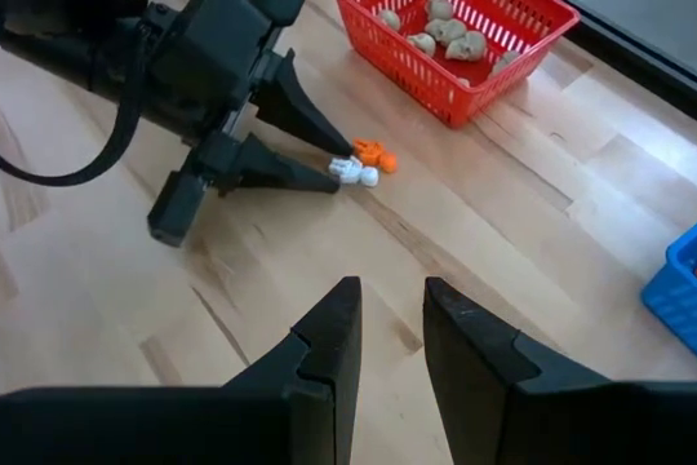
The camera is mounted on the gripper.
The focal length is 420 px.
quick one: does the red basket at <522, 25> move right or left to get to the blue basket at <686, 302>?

right

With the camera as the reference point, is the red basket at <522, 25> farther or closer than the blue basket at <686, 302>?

farther

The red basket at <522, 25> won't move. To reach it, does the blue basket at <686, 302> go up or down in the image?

up

